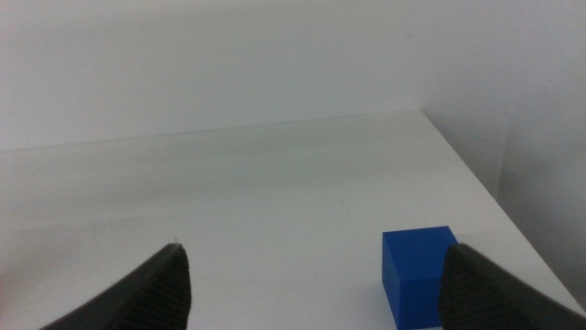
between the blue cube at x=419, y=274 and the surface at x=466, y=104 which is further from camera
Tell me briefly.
Probably the surface at x=466, y=104.

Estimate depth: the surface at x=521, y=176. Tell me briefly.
About 62.2 cm.

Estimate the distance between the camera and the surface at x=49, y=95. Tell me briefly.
It's about 61.0 cm away.

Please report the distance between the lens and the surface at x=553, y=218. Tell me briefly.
That's 55.6 cm.

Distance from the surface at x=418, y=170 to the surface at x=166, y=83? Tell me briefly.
approx 37.3 cm

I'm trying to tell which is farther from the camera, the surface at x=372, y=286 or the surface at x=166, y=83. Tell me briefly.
The surface at x=166, y=83 is the more distant one.

